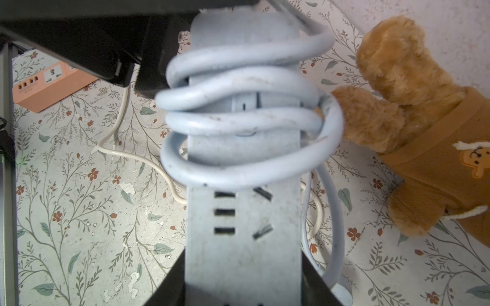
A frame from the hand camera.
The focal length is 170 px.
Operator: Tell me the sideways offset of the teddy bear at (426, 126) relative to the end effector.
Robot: Right: 22.1 centimeters.
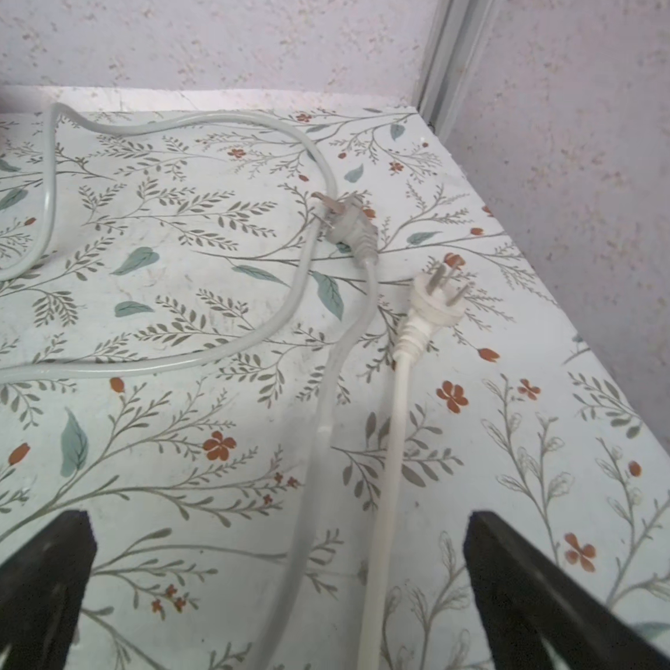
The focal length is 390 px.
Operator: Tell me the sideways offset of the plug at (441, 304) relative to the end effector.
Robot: Right: 8.8 centimeters.
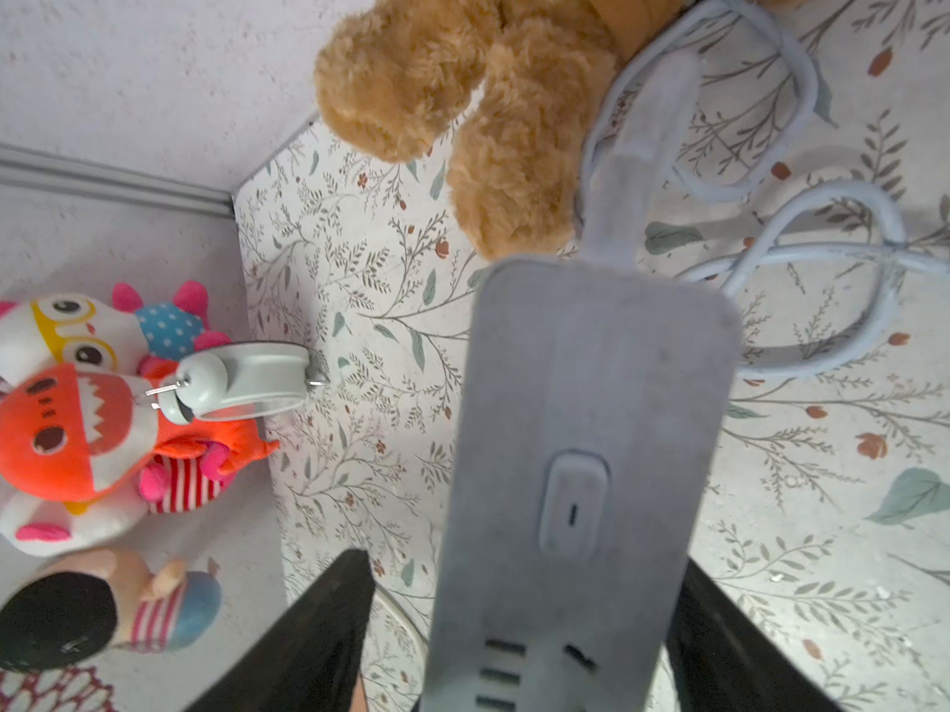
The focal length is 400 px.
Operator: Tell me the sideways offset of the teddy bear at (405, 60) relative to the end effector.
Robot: Left: 5.8 centimeters.
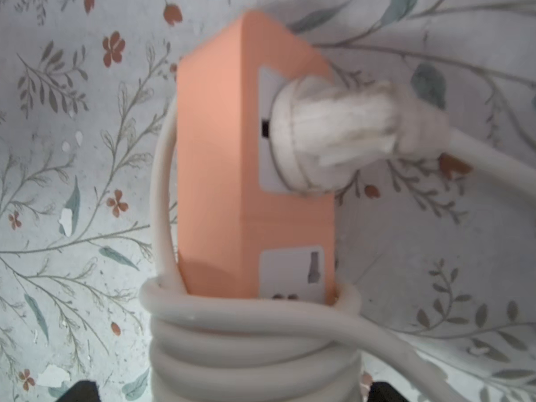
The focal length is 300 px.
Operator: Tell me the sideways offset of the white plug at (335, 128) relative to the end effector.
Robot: Right: 2.7 centimeters.
